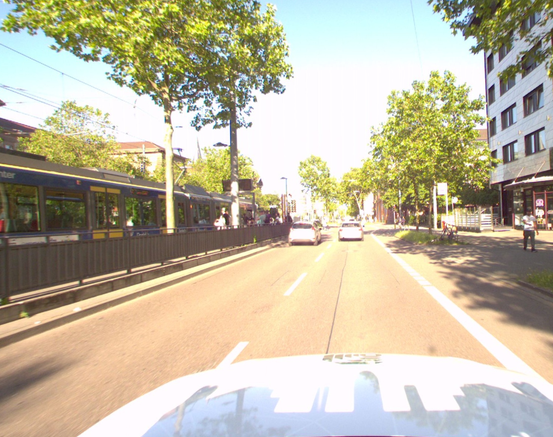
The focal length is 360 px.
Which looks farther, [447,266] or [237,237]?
[237,237]

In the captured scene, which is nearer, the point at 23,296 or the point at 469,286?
the point at 23,296

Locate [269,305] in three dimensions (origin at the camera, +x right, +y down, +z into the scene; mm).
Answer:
(-57, 1553, 6665)

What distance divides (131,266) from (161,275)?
3.60ft

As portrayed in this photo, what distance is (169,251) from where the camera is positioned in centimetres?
1065

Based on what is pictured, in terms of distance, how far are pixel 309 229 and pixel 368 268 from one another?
9.68 m

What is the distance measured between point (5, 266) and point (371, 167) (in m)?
23.8

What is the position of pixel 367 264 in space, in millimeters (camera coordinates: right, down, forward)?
(3152, 1557, 11912)

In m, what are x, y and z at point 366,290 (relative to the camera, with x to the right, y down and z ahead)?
(1.98, 1.53, 7.50)

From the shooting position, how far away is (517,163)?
25829mm

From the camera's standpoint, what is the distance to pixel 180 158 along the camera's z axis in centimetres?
8483

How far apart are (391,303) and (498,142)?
100 ft

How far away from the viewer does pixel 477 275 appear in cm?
865

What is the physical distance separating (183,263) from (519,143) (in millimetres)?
27013

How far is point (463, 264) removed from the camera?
10.7 meters

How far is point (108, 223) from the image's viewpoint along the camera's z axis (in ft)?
46.8

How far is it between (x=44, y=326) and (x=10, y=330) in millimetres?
339

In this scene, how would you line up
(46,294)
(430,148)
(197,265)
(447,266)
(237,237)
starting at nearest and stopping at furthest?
1. (46,294)
2. (447,266)
3. (197,265)
4. (237,237)
5. (430,148)

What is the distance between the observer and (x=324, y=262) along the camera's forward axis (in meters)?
13.2

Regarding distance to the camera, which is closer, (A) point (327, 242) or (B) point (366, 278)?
(B) point (366, 278)

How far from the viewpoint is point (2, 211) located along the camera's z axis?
439 inches

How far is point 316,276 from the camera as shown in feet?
32.6

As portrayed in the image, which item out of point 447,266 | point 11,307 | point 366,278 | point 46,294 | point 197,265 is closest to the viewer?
point 11,307
